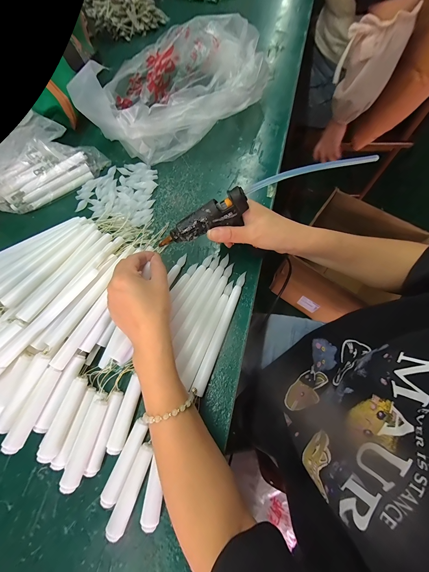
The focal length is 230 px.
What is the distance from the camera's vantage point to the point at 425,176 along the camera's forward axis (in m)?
1.325

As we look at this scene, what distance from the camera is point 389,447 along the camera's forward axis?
20.7cm

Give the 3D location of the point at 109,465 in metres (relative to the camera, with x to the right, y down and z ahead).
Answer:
(-0.128, 0.219, 0.283)

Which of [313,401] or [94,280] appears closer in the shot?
[94,280]

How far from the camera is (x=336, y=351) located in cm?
40.0

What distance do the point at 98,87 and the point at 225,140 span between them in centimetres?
21.1

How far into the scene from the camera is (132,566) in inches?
9.99

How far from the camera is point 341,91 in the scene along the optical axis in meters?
0.652

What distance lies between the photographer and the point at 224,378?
30.2cm

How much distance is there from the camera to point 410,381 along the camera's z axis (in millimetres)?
220

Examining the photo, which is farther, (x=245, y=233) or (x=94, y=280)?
(x=94, y=280)

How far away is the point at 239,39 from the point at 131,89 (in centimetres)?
21.9

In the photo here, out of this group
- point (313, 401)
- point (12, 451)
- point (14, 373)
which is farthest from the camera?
point (313, 401)

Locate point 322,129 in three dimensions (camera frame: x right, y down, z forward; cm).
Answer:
(39.4, -57.2, 85.0)

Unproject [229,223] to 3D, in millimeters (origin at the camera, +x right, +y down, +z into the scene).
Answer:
(19, -76, 285)

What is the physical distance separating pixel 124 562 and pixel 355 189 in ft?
4.792

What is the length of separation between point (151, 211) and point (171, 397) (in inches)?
11.30

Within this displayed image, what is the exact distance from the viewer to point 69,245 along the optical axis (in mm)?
328

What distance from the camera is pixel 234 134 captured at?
1.414 feet

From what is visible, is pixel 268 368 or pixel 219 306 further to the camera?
pixel 268 368

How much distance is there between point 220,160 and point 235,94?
0.096 meters

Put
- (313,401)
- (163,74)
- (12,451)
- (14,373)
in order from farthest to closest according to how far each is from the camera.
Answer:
(163,74) → (313,401) → (14,373) → (12,451)

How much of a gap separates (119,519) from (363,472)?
0.257 metres
